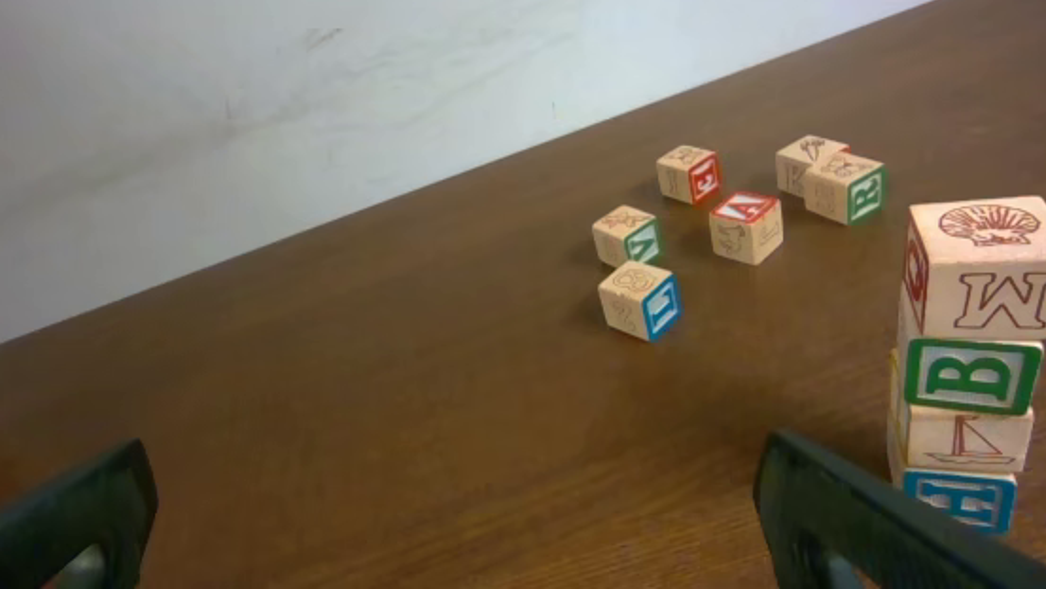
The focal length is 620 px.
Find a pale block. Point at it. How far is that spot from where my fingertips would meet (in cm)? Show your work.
Where the fingertips would meet: at (454, 467), depth ≈ 9.5 cm
Pale block: at (984, 245), depth ≈ 16.9 cm
Forward = object depth − fingertip depth = 16.9 − 9.5 = 7.4 cm
Right of the fingertips ≈ 14.7 cm
Down from the fingertips ≈ -3.5 cm
Distance = √(forward² + right² + down²) = √(7.4² + 14.7² + (-3.5)²) = 16.8 cm
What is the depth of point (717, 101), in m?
0.572
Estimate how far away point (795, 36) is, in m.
0.605
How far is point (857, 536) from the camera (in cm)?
7.1
